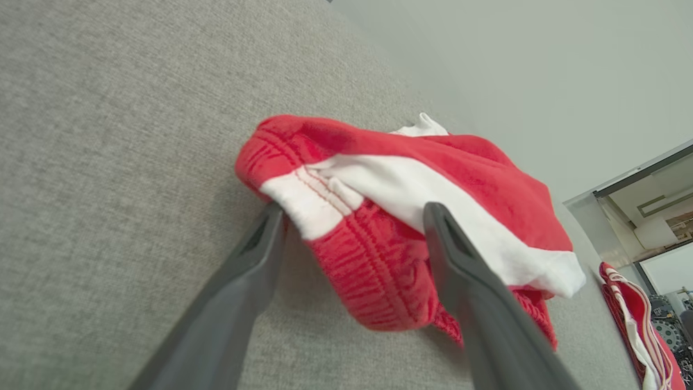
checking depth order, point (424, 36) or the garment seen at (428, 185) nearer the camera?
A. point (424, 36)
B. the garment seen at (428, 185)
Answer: B.
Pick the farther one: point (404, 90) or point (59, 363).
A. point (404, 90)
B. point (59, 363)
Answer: A.
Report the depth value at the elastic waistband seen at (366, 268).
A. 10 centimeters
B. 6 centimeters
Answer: A.
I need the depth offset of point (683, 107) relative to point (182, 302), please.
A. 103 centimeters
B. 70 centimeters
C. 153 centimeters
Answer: B.
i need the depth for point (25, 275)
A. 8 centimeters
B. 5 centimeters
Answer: A.
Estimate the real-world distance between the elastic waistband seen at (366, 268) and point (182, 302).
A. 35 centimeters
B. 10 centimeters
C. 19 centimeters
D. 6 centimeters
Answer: D.
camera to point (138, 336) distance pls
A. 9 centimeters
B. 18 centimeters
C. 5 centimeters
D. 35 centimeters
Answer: A.
